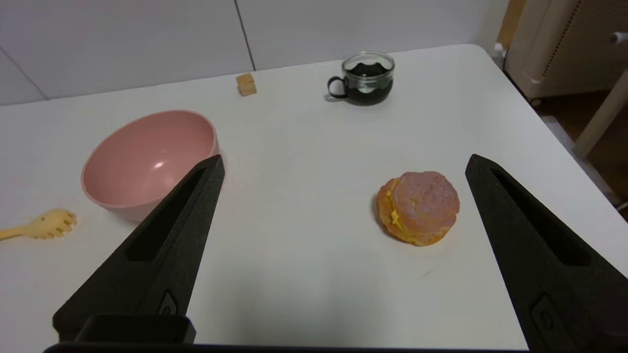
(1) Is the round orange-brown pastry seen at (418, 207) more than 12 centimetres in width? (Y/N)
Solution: N
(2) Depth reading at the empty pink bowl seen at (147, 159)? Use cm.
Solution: roughly 41.5 centimetres
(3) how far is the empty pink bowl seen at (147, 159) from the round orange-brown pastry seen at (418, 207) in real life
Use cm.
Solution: roughly 34.3 centimetres
